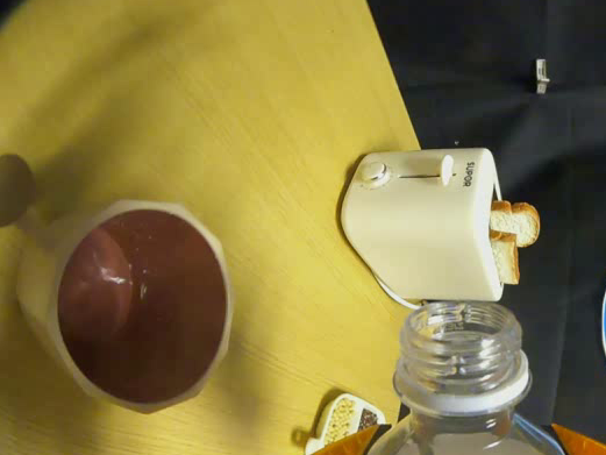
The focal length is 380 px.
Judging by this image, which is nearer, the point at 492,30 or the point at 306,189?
the point at 306,189

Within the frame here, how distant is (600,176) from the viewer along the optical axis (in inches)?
24.66

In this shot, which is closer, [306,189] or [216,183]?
[216,183]

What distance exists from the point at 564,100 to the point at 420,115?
0.416 meters

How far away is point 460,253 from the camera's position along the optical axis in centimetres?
36.5

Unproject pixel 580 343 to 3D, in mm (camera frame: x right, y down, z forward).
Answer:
(426, 212, 455)

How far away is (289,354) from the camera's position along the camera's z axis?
1.128 feet

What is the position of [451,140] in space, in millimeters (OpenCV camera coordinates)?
(391, -286, 977)

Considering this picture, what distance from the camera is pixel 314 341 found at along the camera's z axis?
1.260ft

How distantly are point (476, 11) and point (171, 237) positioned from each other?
101.0 cm

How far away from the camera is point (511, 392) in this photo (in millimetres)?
71

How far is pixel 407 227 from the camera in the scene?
14.63 inches

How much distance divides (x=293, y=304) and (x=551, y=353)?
43.1 cm

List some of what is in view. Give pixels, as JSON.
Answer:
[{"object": "table", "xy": [185, 48]}]

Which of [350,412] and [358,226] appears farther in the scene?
[358,226]

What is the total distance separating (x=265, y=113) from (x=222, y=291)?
0.786 feet

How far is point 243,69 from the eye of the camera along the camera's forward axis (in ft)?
1.020

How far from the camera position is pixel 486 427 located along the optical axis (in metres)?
0.075
